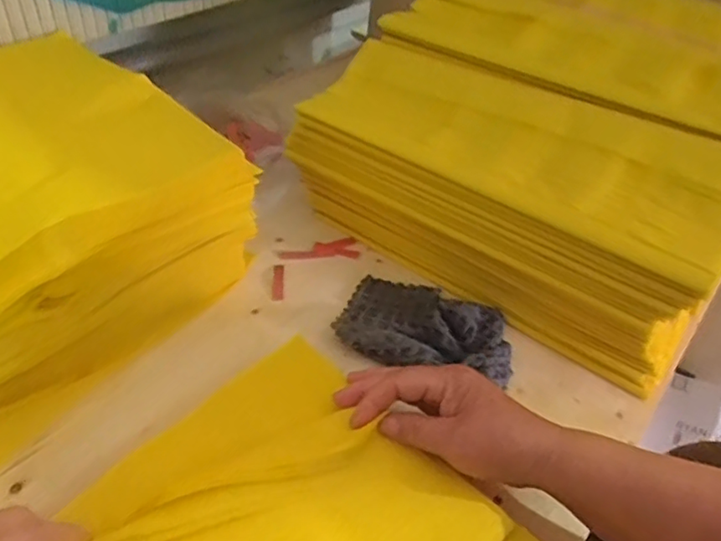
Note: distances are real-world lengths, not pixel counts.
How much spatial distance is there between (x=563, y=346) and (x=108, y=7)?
573 mm

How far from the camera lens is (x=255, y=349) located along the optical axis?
1.602 ft

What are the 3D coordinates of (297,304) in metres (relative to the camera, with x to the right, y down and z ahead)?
(-0.057, 0.031, 0.534)

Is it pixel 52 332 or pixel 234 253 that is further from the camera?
pixel 234 253

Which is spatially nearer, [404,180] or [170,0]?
[404,180]

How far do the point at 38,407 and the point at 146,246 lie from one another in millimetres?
145

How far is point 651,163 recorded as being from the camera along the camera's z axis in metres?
0.449

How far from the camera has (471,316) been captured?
0.502 metres

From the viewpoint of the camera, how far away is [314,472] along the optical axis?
1.169 ft

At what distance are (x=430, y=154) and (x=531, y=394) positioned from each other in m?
0.215

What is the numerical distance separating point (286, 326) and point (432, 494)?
0.204 metres

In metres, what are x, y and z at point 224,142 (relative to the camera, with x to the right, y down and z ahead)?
(-0.110, -0.103, 0.474)

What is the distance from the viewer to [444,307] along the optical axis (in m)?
0.502

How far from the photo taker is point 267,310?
1.725 ft

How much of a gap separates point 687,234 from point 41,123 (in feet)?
1.582

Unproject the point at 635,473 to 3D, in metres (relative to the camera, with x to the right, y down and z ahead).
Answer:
(0.158, 0.117, 0.336)

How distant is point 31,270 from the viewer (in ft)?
1.191

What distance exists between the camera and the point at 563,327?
501mm

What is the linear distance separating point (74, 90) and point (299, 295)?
0.256 meters

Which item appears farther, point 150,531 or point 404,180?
point 404,180

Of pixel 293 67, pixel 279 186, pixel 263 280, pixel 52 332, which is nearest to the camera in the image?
pixel 52 332

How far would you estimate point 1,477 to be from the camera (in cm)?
39.7

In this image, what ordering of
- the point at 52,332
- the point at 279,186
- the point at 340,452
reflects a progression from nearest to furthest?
the point at 340,452, the point at 52,332, the point at 279,186
